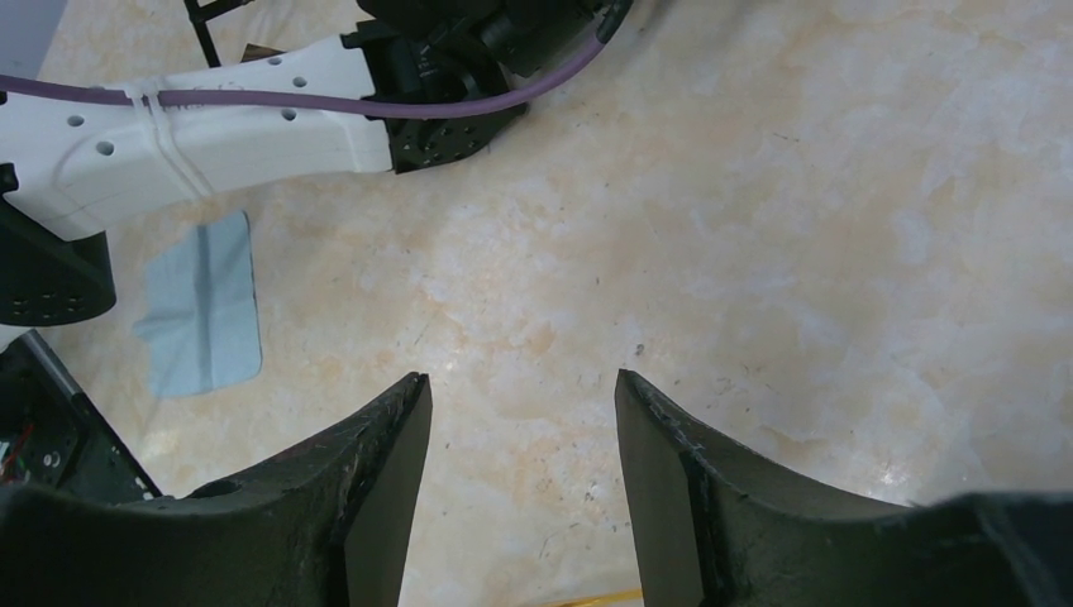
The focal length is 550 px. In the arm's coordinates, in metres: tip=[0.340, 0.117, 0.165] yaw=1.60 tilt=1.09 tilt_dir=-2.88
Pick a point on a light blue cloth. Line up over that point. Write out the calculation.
Light blue cloth: at (199, 334)
Spot straight below the gripper: (642, 391)
Error right in the picture ~ -0.355 m
Error up in the picture ~ 0.046 m
Picture right, in the arm's axes = (cos(yaw), sin(yaw)) = (cos(1.60), sin(1.60)) = (-0.029, 1.000)
Picture up, in the arm's axes = (-sin(yaw), cos(yaw)) = (-1.000, -0.029)
Move = error right * picture right + error up * picture up = -0.355 * (-0.029, 1.000) + 0.046 * (-1.000, -0.029) = (-0.036, -0.356) m
Target = tip + move = (0.340, 0.117) + (-0.036, -0.356) = (0.304, -0.239) m
Distance to move = sqrt((-0.036)**2 + (-0.356)**2) = 0.358 m
Lined up before the move (within 0.02 m)? 0.358 >= 0.02, so no
